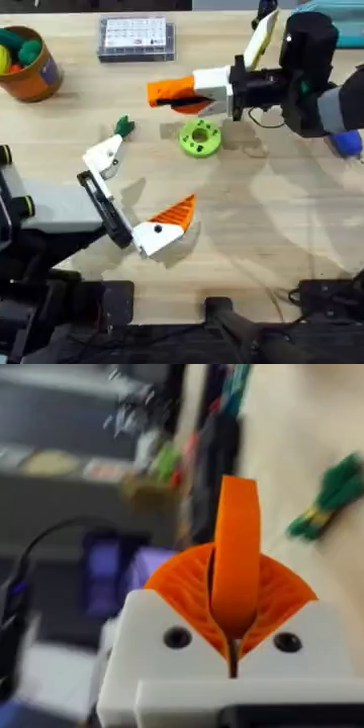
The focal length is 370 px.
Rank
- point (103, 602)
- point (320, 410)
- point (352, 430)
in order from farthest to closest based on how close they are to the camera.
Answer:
point (103, 602), point (320, 410), point (352, 430)

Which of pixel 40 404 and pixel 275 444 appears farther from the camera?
pixel 40 404

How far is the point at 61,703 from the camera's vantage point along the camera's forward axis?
0.387 m

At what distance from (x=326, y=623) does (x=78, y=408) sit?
355.4 cm

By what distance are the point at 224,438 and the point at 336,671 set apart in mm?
588

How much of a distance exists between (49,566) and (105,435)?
1193 mm

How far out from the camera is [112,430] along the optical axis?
10.630 feet

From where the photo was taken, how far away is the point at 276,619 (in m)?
0.151

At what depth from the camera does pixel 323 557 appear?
0.341 m

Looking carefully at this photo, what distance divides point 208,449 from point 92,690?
445mm

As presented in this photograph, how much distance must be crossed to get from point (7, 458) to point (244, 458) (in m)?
2.177

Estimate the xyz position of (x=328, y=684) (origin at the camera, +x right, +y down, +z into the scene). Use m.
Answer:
(0.043, 0.041, 0.106)

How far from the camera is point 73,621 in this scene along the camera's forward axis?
2.529m

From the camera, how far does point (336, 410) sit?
0.344 metres

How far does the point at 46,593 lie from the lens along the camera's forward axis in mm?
2628

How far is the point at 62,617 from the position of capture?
253.0 centimetres

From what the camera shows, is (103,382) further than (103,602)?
Yes

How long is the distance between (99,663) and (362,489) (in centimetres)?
29.5

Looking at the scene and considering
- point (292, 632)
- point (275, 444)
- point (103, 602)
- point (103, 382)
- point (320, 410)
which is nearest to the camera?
point (292, 632)

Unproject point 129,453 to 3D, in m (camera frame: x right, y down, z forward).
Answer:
(-0.429, -0.762, 3.095)

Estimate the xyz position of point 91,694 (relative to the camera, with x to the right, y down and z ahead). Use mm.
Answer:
(-88, 147, 380)

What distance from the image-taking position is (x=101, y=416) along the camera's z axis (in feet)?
10.905

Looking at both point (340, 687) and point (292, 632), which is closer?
point (340, 687)
